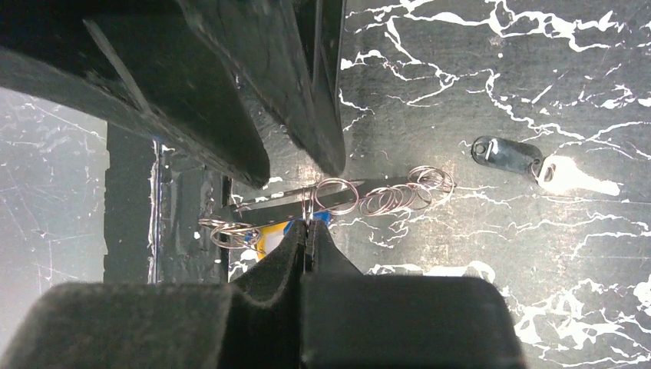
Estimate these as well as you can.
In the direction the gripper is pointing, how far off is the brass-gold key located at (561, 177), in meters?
0.074 m.

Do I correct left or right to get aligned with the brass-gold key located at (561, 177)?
Right.

